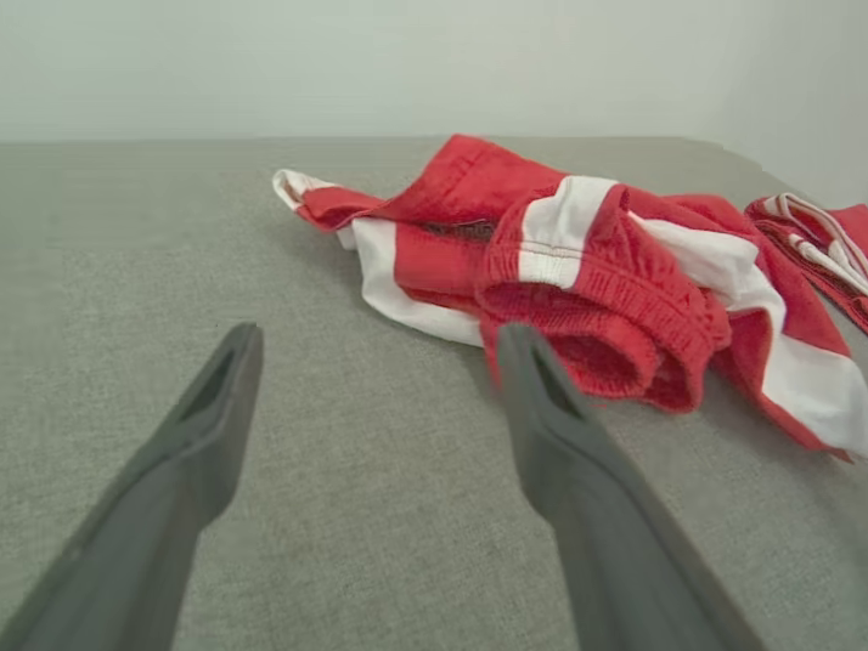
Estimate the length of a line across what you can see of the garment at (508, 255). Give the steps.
Real span ~ 26.7 cm
Endpoints: (277, 193), (845, 347)
Span in the image = sqrt((845 - 277)**2 + (347 - 193)**2) = 589 px
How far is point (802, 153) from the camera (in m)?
0.984
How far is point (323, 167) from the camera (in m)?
0.397
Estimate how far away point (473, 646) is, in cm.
18.3
